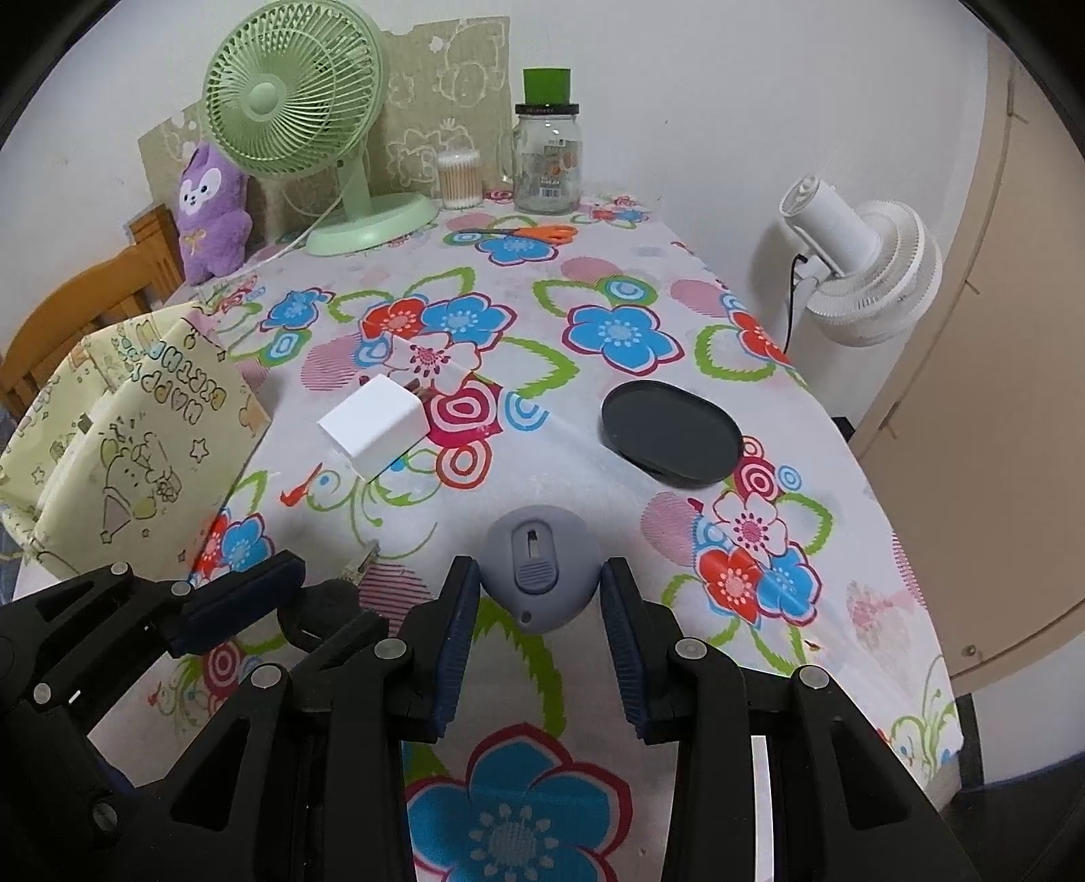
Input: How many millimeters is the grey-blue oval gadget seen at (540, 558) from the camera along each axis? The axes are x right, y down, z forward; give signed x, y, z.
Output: (1, 28, 122)
